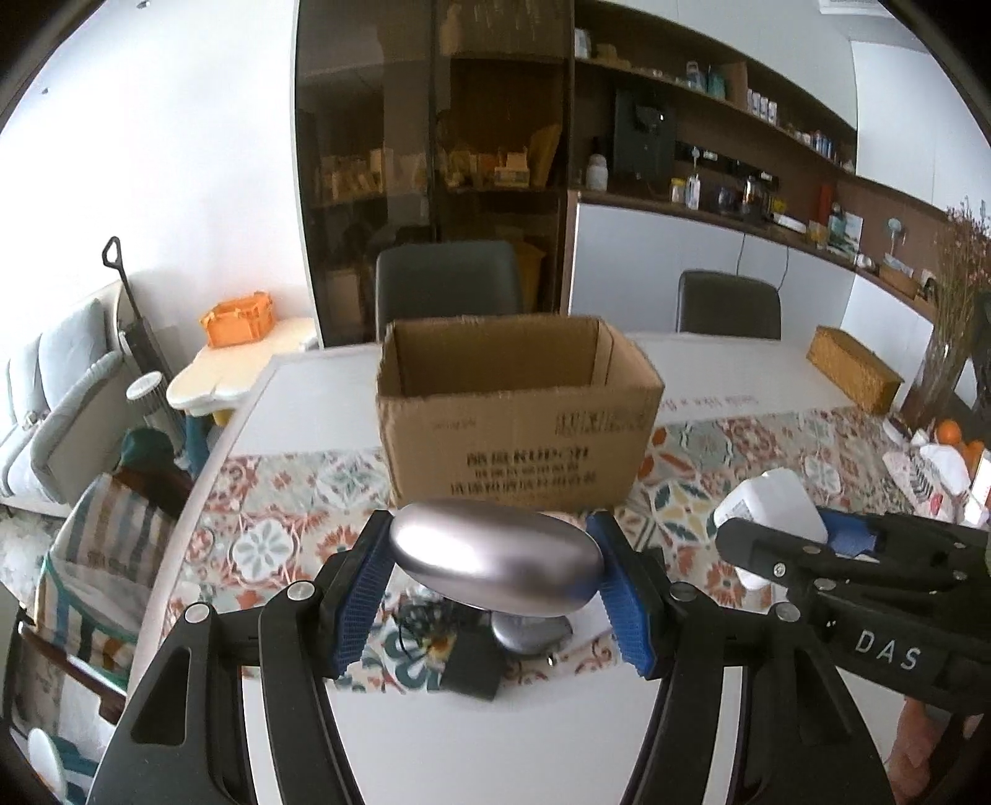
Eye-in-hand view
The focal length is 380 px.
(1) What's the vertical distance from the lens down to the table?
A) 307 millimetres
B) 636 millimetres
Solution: A
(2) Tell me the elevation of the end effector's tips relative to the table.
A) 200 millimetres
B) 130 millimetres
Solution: A
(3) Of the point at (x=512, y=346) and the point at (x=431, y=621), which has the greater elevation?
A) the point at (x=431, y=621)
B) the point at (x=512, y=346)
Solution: B
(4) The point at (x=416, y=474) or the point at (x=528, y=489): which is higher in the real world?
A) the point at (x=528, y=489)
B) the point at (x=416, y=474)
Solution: B
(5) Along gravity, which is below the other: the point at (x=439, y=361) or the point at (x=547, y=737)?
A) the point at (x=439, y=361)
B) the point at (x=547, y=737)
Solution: B
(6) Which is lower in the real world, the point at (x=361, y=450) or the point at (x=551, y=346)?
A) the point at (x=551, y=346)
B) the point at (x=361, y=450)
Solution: B
